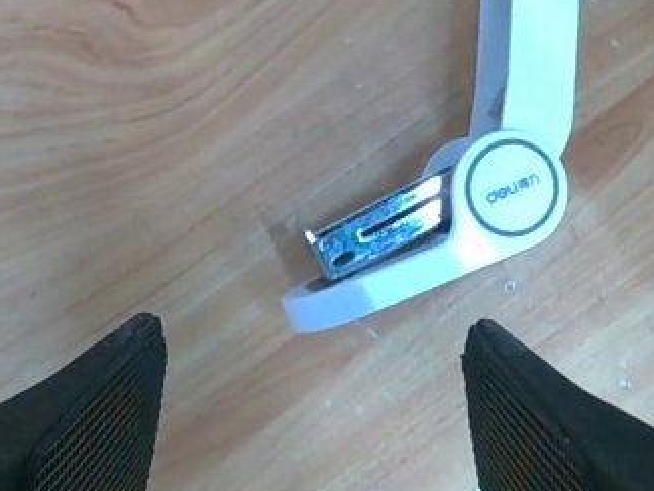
Query: Is the spot at pixel <412, 251> more remote from the camera than the spot at pixel <556, 354>? (yes/no)
Result: No.
Query: Depth estimate for the spot at pixel <126, 477>, please. In inches, please. Round it. Say it as you would aloud.
Result: Five inches.
Query: Find the distance between the spot at pixel <483, 53> and the camera. In inches, please. Round it. Say it as you would aloud.
Result: Eight inches.
